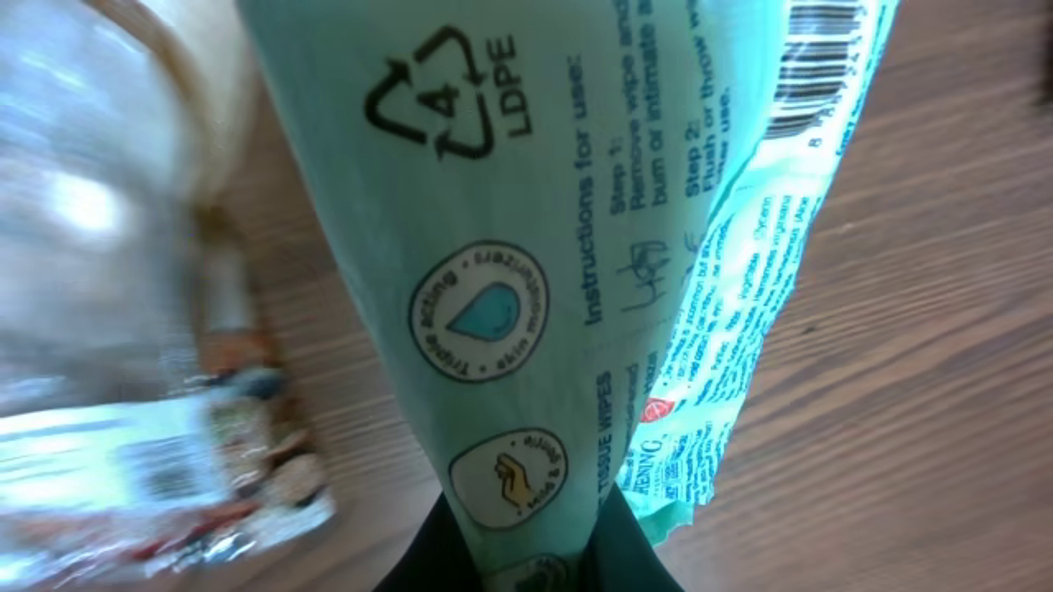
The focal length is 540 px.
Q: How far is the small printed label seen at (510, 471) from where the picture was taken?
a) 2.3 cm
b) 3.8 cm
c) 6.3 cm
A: c) 6.3 cm
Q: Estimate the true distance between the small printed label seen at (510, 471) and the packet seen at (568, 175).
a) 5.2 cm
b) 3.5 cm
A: b) 3.5 cm
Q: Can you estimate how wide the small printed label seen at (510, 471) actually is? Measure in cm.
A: 1.4 cm
